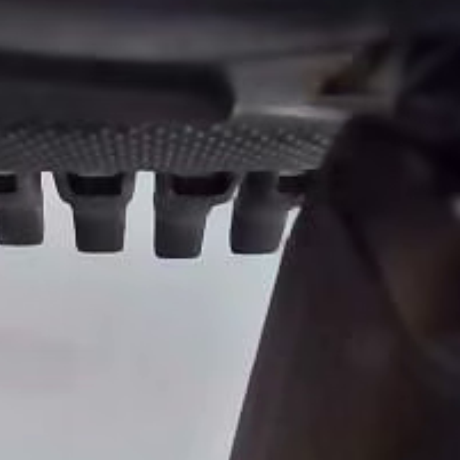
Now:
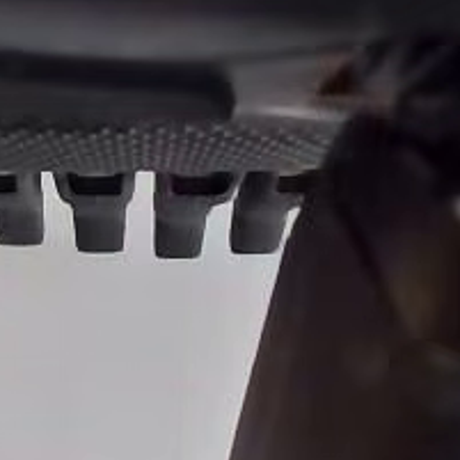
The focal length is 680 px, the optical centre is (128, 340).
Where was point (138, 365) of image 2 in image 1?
out of view
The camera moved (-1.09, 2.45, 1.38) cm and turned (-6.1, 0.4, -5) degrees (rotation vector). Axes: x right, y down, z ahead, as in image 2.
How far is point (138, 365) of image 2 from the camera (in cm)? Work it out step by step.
In image 1: out of view, so can't triangulate
Estimated depth ≈ 49.8 cm
